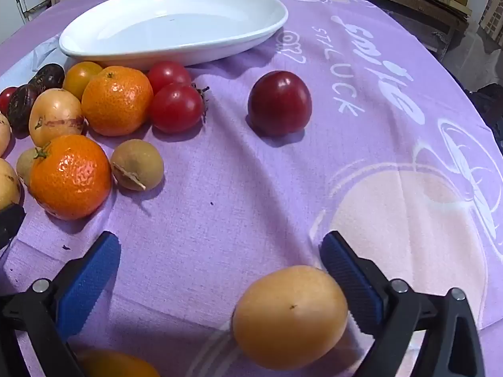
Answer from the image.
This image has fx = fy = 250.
By my estimate, the red plum is 134 mm from the camera.
Measured across, the red plum comes to 39 mm.
The distance from the white oval dish at (164, 57) to the red plum at (279, 102) is 90 mm.
The white oval dish appears at a camera distance of 162 mm.
